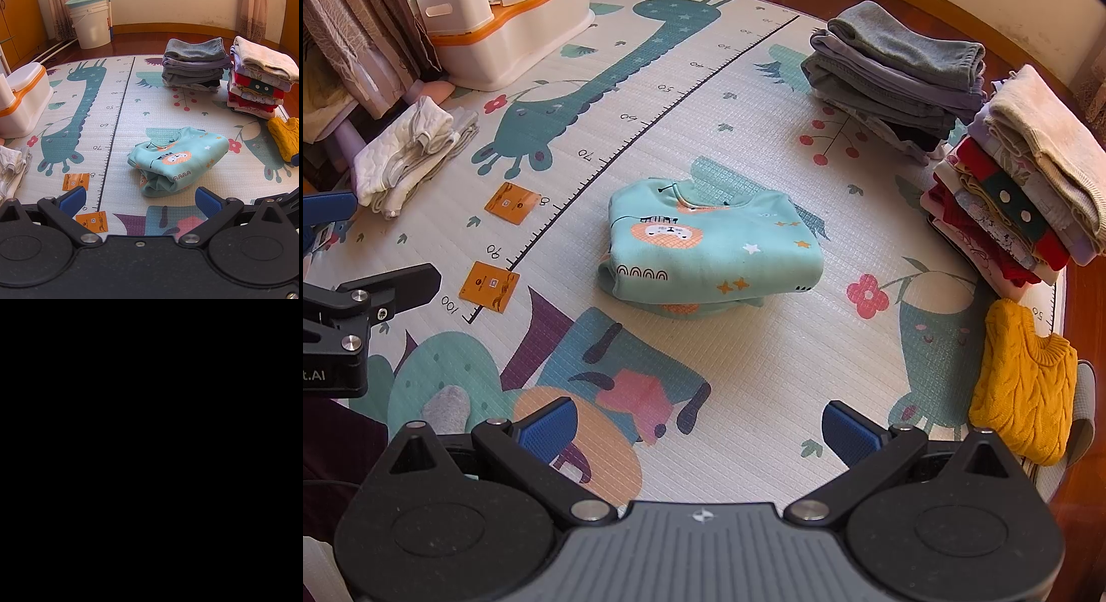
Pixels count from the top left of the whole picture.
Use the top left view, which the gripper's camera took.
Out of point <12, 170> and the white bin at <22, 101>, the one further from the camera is the white bin at <22, 101>.
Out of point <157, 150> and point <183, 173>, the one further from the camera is point <157, 150>.
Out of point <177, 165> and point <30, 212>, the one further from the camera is point <177, 165>.
